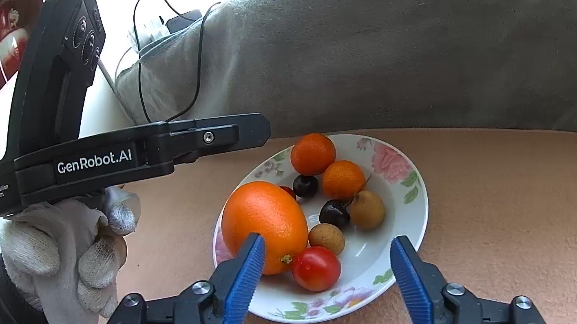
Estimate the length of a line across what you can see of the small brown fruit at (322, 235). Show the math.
Physical size ≈ 2.7 cm
Edges: (310, 231), (345, 243)
Size in the image = √((345 − 310)² + (243 − 231)²) = 37 px
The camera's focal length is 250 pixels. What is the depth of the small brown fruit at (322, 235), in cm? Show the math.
Depth = focal length × physical size / size in the image = 250 × 2.7 / 37 = 18.2 cm
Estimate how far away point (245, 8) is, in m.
0.20
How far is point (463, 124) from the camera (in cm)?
22.1
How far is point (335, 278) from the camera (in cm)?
15.4
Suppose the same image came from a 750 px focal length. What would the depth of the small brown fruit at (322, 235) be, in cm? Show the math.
Depth = focal length × physical size / size in the image = 750 × 2.7 / 37 = 54.7 cm
